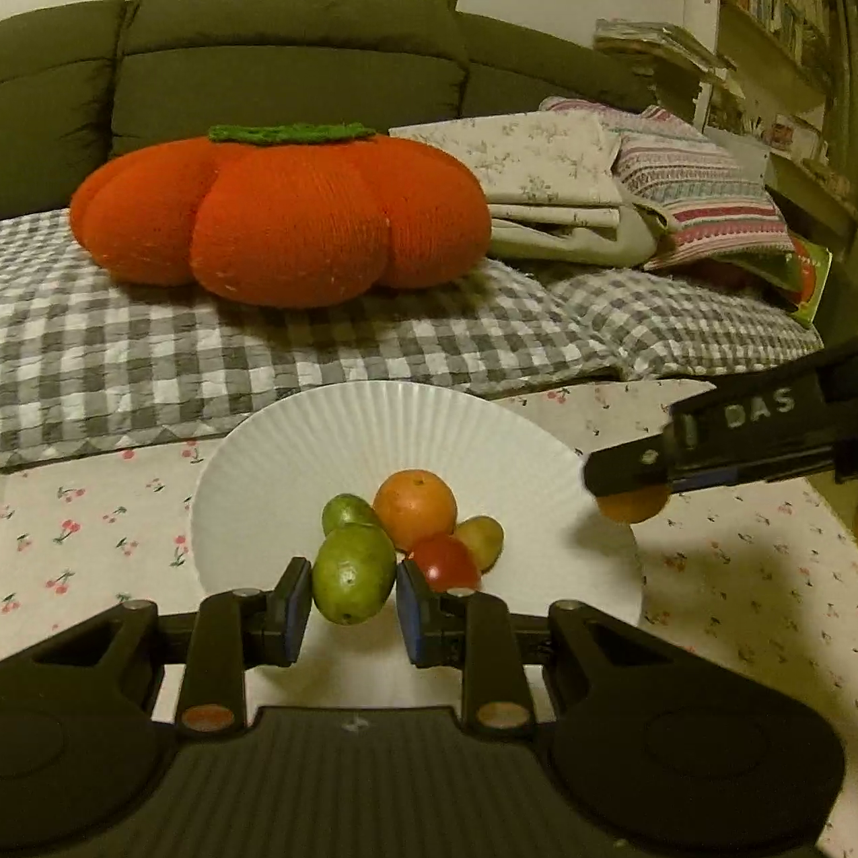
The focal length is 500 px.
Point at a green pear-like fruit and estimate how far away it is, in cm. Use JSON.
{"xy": [352, 573], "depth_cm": 14.5}
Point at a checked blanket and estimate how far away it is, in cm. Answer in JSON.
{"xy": [24, 350], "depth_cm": 27.8}
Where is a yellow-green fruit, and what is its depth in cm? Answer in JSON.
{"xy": [483, 538], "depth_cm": 23.2}
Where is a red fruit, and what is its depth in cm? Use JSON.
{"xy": [445, 558], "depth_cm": 21.3}
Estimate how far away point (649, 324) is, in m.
0.434
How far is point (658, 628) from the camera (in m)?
0.221
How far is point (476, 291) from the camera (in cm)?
41.0
